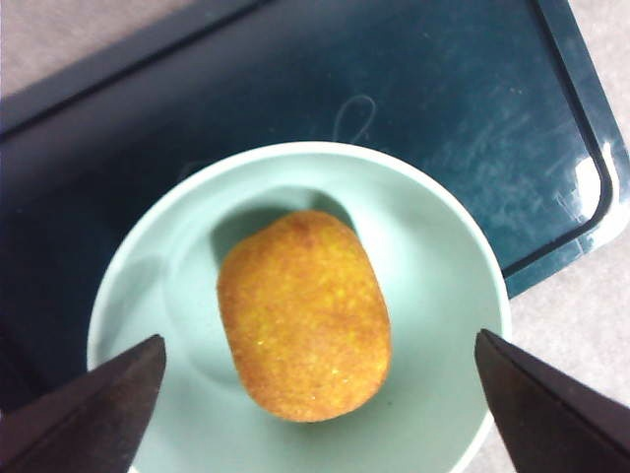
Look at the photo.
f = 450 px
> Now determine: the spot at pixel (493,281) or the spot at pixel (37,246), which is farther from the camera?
the spot at pixel (37,246)
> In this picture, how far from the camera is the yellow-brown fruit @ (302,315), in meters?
That's 0.141 m.
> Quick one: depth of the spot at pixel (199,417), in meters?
Estimated at 0.169 m.
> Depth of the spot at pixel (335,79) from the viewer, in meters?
0.181 m or so.
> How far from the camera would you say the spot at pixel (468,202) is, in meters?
The spot at pixel (468,202) sits about 0.193 m away.
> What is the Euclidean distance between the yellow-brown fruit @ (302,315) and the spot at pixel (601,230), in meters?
~0.148 m
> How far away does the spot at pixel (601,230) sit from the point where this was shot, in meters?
The depth is 0.202 m.
